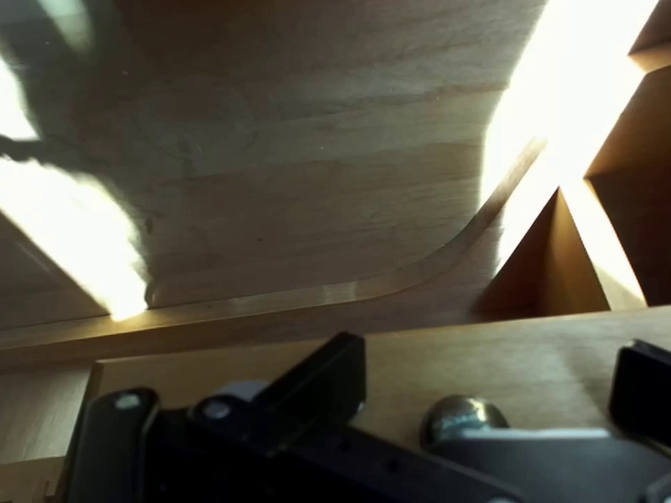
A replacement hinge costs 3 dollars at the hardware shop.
Q1. Between point [454, 100] and point [540, 439], which is nearer the lens?
A1. point [540, 439]

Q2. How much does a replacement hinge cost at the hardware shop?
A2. It costs 3 dollars.

Q3. From where this photo was taken, how far away is point [504, 265]? In m, please.
A3. 0.351

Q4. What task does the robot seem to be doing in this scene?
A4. It seems to be opening or closing a wooden drawer.

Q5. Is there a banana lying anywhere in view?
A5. No, there is no banana in view.

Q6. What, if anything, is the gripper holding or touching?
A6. It seems to be at a shiny round metal knob, which sits between its black fingers, though contact isn't clear.

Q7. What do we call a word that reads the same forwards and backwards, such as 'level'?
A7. A palindrome

Q8. Between point [358, 369] and point [407, 322], what's closest to the camera?
A8. point [358, 369]

Q9. Tell me how far into the scene the round metal knob near [460, 413] sits, measured from the camera. In m, please.
A9. 0.090

